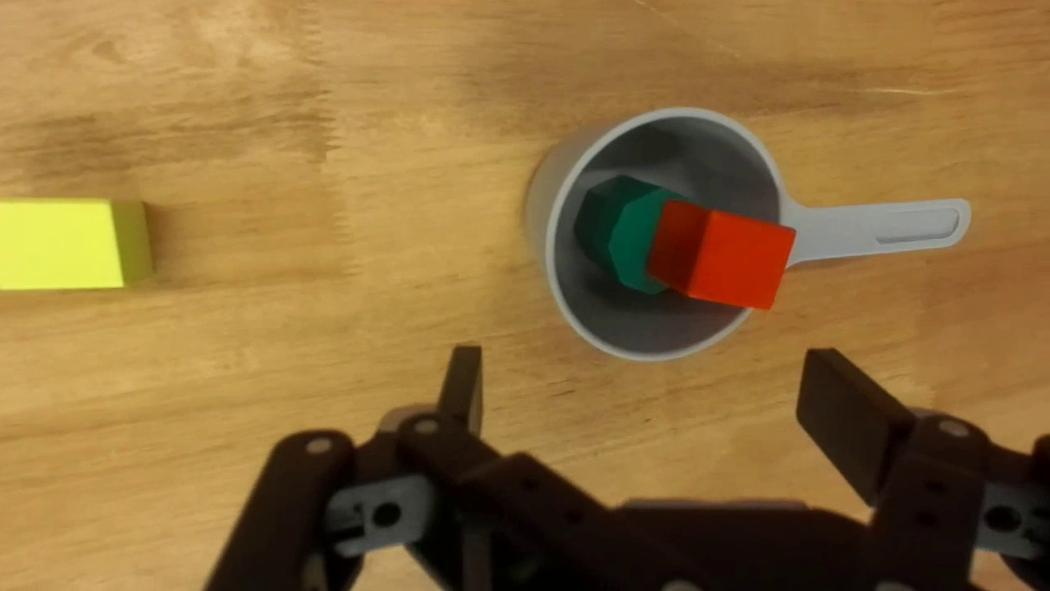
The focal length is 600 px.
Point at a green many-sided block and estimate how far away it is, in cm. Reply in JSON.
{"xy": [618, 218], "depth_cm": 21.0}
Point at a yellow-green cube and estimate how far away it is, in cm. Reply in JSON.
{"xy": [75, 240], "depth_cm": 18.4}
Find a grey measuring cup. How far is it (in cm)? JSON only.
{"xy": [683, 148], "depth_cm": 23.1}
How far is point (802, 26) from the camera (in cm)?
25.1
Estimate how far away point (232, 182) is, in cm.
21.6
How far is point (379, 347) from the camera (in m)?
0.25
